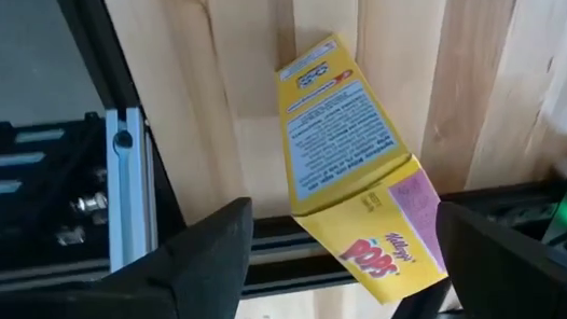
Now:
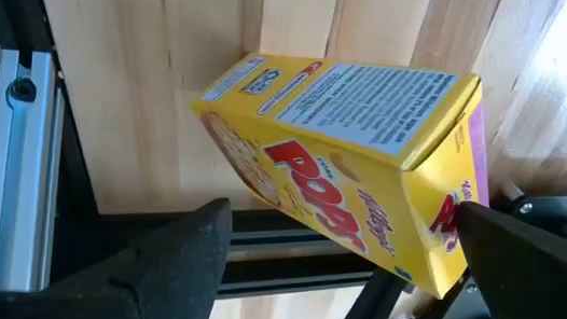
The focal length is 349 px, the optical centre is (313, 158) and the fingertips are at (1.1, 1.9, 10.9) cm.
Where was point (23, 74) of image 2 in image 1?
[122, 127]
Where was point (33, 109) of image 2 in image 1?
[132, 153]
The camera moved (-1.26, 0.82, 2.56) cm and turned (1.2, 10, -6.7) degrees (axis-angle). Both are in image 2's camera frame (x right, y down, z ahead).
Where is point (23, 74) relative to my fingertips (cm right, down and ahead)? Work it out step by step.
Match in image 1: (122, 127)
Lens distortion: small
Without the rotation = (122, 127) rotated by (-1.2, -10, 6.7) degrees = (40, 102)
Shift in y = 102 − 74 = 28 px
Pixels from centre = 102 − 158 = -56 px
Depth = (focal length × move down − pixels from centre × move ahead) / shift = (349 × 0.82 − (-56) × 2.56) / 28 = (286.18 − (-143.36)) / 28 = 429.54 / 28 = 15.3 cm
Right of the camera ≈ -12.9 cm
Down from the camera ≈ -3.7 cm
From the fingertips = (right, down, depth) − fingertips = (-12.9, -3.7, 15.3) − (1.1, 1.9, 10.9) = (-14.0, -5.6, 4.4) cm
Between the fingers? no
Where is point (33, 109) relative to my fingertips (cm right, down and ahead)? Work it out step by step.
Match in image 1: (132, 153)
Lens distortion: small
Without the rotation = (132, 153) rotated by (-1.2, -10, 6.7) degrees = (48, 133)
Shift in y = 133 − 109 = 24 px
Pixels from centre = 133 − 158 = -25 px
Depth = (focal length × move down − pixels from centre × move ahead) / shift = (349 × 0.82 − (-25) × 2.56) / 24 = (286.18 − (-64)) / 24 = 350.18 / 24 = 14.6 cm
Right of the camera ≈ -11.9 cm
Down from the camera ≈ -2.1 cm
From the fingertips = (right, down, depth) − fingertips = (-11.9, -2.1, 14.6) − (1.1, 1.9, 10.9) = (-13.0, -4.0, 3.7) cm
Between the fingers? no
